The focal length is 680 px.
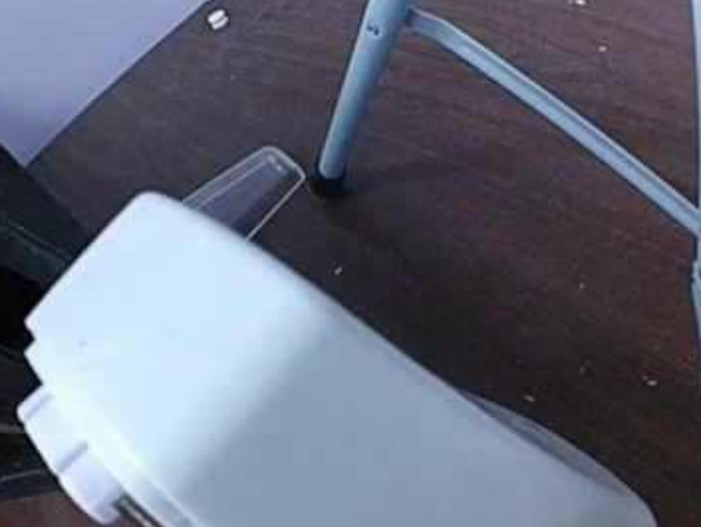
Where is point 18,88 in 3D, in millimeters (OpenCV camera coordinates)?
(-313, -166, 571)

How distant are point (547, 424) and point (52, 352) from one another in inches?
8.40

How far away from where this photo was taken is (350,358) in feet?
0.223

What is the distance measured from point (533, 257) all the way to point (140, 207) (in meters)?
0.241

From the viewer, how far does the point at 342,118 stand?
28.7cm

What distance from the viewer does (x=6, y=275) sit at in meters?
0.149

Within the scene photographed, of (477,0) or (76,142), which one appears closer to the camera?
(477,0)

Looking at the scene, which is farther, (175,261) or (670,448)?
(670,448)

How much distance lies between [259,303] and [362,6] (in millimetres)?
467

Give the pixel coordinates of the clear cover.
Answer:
(247, 185)

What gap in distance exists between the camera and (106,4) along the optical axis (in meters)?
0.596

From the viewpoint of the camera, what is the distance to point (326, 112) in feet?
1.379

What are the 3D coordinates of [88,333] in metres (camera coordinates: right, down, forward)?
(-0.029, 0.008, 0.071)

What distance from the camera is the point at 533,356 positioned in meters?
0.267

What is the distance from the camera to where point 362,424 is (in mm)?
70

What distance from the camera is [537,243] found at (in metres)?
0.299

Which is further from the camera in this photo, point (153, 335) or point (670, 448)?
point (670, 448)

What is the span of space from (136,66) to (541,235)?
1.424 feet
